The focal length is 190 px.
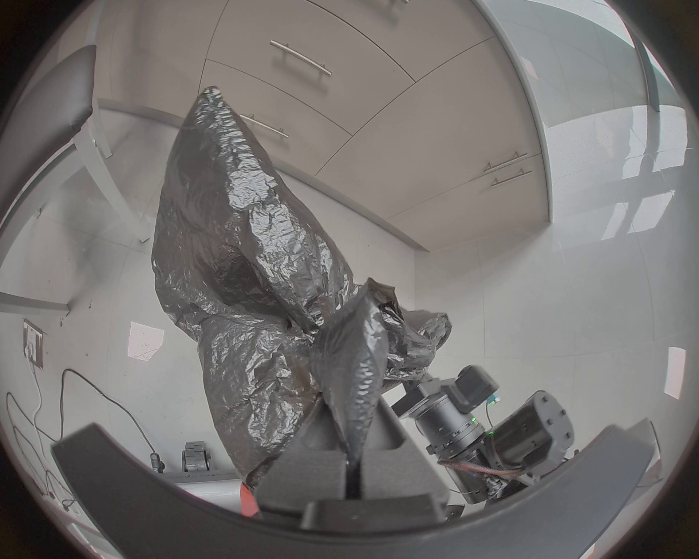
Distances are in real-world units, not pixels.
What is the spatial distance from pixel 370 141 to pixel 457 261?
742mm

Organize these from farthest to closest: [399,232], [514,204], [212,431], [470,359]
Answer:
[399,232], [470,359], [514,204], [212,431]

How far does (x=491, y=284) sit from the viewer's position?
0.760 meters

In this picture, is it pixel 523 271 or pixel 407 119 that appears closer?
pixel 407 119

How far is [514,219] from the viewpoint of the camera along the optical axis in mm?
645

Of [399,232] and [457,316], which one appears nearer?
[457,316]

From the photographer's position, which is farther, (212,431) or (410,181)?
(410,181)

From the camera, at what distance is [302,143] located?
49.5 centimetres

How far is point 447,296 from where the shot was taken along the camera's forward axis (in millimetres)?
925

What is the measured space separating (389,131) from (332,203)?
16.16 inches

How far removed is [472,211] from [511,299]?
0.424m

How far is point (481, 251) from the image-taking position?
822 millimetres

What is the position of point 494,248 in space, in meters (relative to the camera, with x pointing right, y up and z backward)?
(0.700, 0.153, -0.773)

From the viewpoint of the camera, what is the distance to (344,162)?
22.05 inches

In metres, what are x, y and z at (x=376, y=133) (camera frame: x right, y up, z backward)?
(0.074, 0.407, -0.442)

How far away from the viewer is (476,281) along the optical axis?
2.696 feet

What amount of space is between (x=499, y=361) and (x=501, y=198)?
683mm

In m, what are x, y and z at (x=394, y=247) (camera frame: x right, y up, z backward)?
(0.246, 0.181, -1.029)

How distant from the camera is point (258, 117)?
1.295ft

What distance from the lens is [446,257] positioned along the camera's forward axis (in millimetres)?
968

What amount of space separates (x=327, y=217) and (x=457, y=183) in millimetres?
517

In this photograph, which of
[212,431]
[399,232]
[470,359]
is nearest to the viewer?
[212,431]

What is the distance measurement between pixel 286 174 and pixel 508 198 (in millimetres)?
869
